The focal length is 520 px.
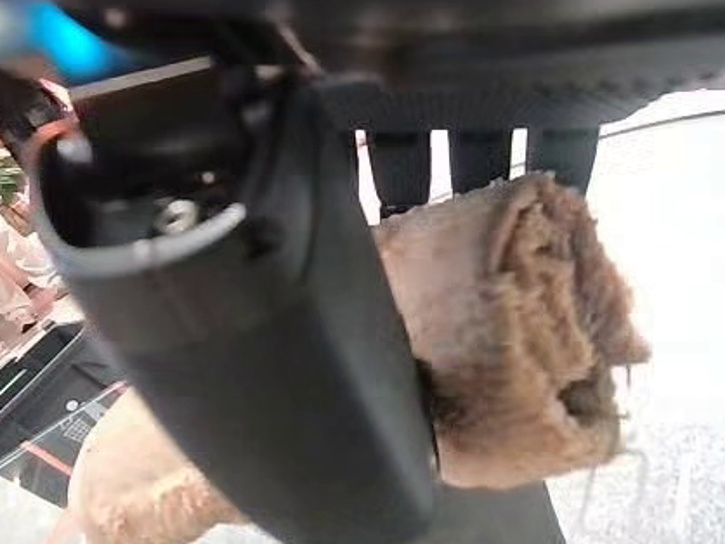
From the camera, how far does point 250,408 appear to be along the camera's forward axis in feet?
0.227

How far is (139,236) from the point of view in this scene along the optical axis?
0.060m

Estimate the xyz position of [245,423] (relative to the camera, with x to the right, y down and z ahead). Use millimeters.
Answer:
(-15, 20, 70)

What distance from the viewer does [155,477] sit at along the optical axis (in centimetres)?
15.4

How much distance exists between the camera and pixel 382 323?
0.259ft

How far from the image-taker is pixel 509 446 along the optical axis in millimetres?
102

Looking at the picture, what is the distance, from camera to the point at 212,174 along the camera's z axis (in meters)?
0.063

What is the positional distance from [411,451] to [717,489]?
1.529 ft

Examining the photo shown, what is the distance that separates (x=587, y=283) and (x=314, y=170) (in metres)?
0.064

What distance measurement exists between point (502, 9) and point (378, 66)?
1.5 centimetres

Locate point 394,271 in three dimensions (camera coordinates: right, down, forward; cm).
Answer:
(0.7, 0.0, 10.7)

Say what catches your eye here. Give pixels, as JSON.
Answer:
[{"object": "cloth", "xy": [519, 330]}]

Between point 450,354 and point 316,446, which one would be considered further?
point 450,354

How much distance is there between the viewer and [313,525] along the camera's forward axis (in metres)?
0.084

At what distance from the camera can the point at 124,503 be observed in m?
0.158

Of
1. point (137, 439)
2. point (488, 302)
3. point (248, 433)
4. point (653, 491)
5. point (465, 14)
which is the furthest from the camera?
point (653, 491)

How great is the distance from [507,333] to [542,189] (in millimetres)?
29

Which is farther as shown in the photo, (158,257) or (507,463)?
(507,463)
